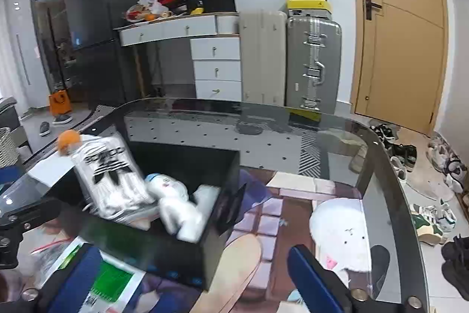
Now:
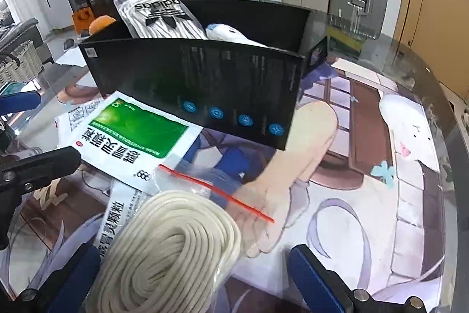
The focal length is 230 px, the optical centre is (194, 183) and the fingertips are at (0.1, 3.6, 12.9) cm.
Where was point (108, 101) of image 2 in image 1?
[70, 247]
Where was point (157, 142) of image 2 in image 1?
[110, 288]
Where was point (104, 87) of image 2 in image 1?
[67, 230]
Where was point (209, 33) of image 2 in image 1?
[147, 187]
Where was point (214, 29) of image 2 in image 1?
[152, 181]
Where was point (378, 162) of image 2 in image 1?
[295, 288]
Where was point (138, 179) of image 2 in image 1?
out of view
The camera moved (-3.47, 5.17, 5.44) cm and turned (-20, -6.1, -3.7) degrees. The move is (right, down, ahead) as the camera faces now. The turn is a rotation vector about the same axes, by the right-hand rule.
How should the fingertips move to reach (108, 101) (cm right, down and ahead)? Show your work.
In image 1: (70, 247)
Lens distortion: too large to triangulate
Depth by eye: about 17.8 cm
Right of the camera: about -7.4 cm
Down from the camera: about -7.1 cm
From the fingertips = (right, down, depth) - fingertips = (-7.4, -7.1, 17.8) - (0.1, 3.6, 12.9) = (-7.5, -10.7, 4.9) cm
Between the fingers? no
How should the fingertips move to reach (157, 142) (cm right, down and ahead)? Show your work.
In image 1: (110, 288)
Lens distortion: too large to triangulate
Depth by eye: about 16.1 cm
Right of the camera = (x - centre x) * depth / focal length = (157 - 194) * 16.1 / 230 = -2.6 cm
Down from the camera = (y - centre y) * depth / focal length = (142 - 183) * 16.1 / 230 = -2.9 cm
From the fingertips = (right, down, depth) - fingertips = (-2.6, -2.9, 16.1) - (0.1, 3.6, 12.9) = (-2.7, -6.5, 3.2) cm
Between the fingers? no
